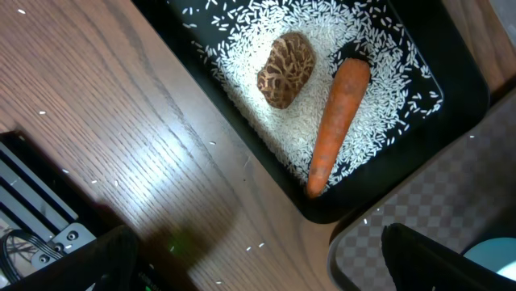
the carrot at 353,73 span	0.13 metres
